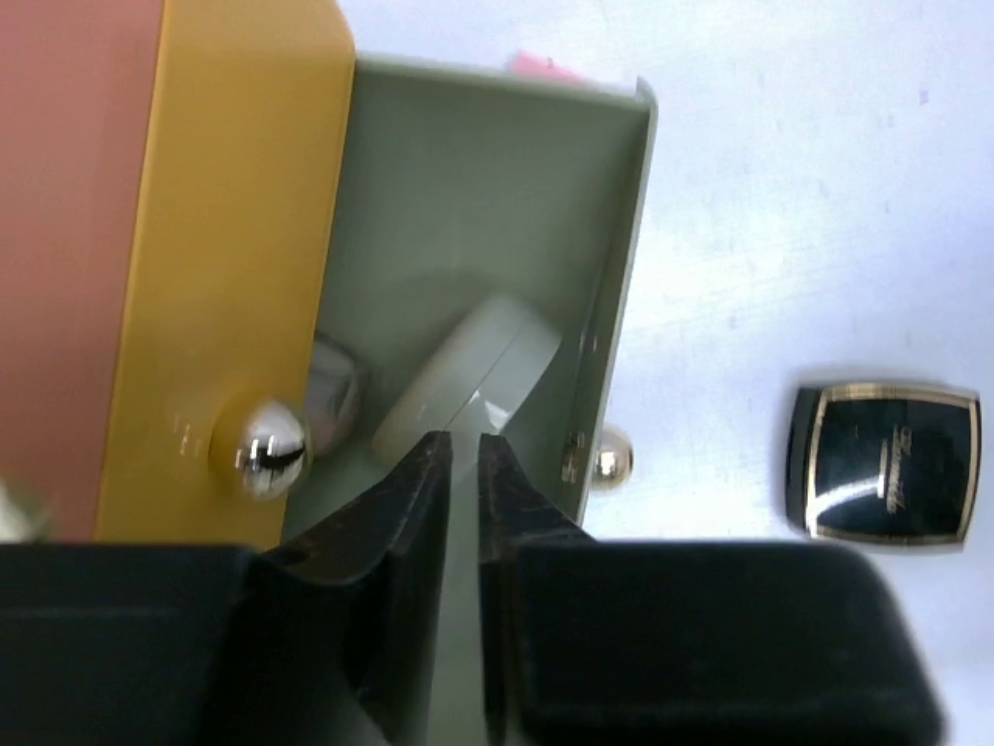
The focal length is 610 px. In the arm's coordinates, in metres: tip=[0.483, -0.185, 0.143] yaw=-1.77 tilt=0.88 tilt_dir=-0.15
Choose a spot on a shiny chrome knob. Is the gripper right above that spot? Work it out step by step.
Shiny chrome knob: at (260, 443)
Going straight down, the gripper lands at: (475, 433)
Gap right in the image: about -0.043 m
Gap up in the image: about 0.002 m
Image right, in the arm's axes = (cos(yaw), sin(yaw)) = (cos(-1.77), sin(-1.77)) = (-0.198, -0.980)
Image up, in the arm's axes = (-sin(yaw), cos(yaw)) = (0.980, -0.198)
Move = gap right * image right + gap up * image up = -0.043 * (-0.198, -0.980) + 0.002 * (0.980, -0.198) = (0.010, 0.042) m
Goal = tip + move = (0.483, -0.185) + (0.010, 0.042) = (0.493, -0.143) m
Length of the move = sqrt(0.010^2 + 0.042^2) = 0.043 m
Lined up (within 0.02 m)? 0.043 >= 0.02, so no
